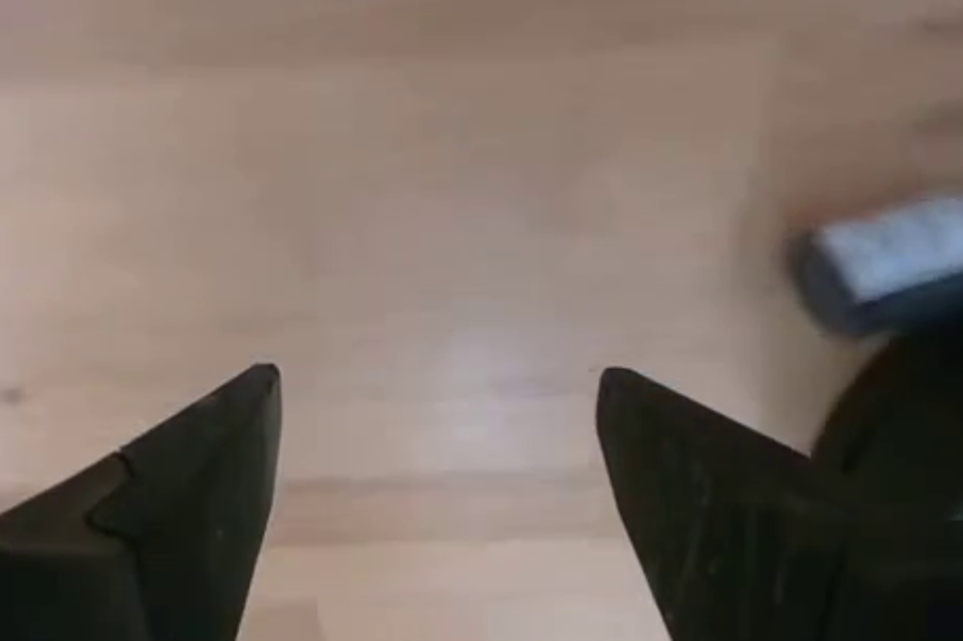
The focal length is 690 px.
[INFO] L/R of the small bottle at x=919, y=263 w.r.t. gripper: Right
